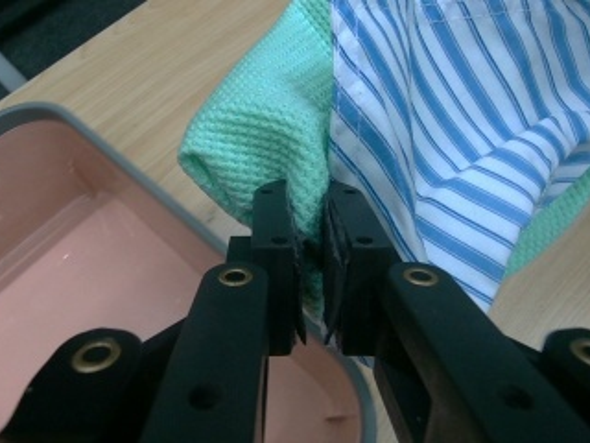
Input: camera to the point at 37,139 longer than camera to the blue-and-white striped cloth located at 478,102? (Y/N)
Output: Y
Input: So is the green waffle-weave cloth located at 273,120 further from the camera than 6.5 in, would you say? (Y/N)
Output: N
Input: How much distance separates the camera from the pink tray located at 24,277?
Output: It's 10.6 in away.
Input: i need the depth for the point at 17,224
Output: Roughly 10.6 in from the viewpoint.
Input: between the point at 80,104 and the point at 6,405 which is further from camera
Output: I think the point at 80,104.
Input: Compare the depth of the point at 52,119 and the point at 102,216. Which is farther?
Output: Probably the point at 102,216.
Input: Say the depth of the point at 194,196.
Output: 11.8 in or so.
Input: I'd like to know the distance between the blue-and-white striped cloth located at 478,102 and the pink tray located at 24,277.
Output: 11.6 in or so.
